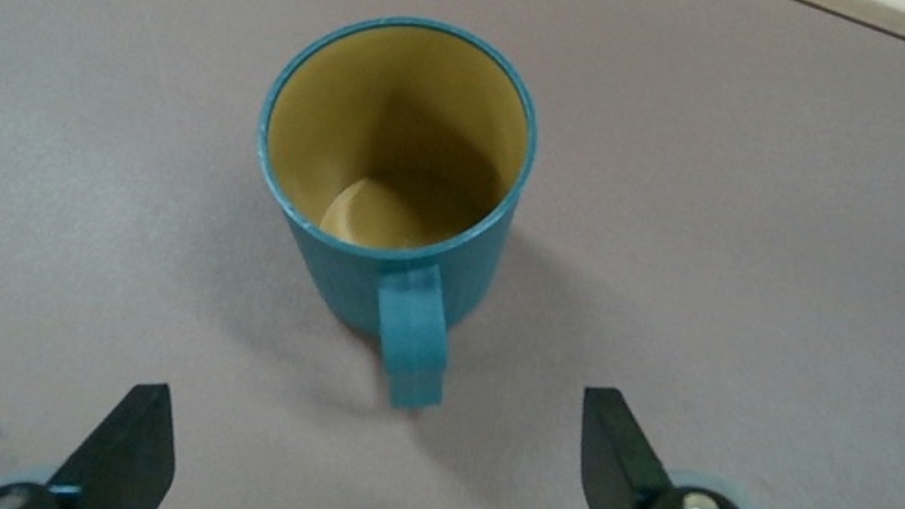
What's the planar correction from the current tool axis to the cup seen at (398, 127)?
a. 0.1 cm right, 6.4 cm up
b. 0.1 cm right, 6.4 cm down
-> a.
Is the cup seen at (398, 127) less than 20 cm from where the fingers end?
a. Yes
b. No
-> a.
